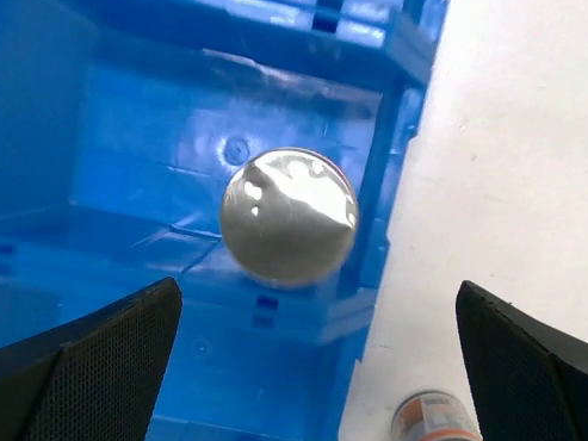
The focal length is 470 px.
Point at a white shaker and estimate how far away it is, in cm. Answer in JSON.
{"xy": [290, 215], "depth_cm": 19.2}
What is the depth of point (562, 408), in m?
0.080
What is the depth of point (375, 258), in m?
0.299
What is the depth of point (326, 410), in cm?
31.6
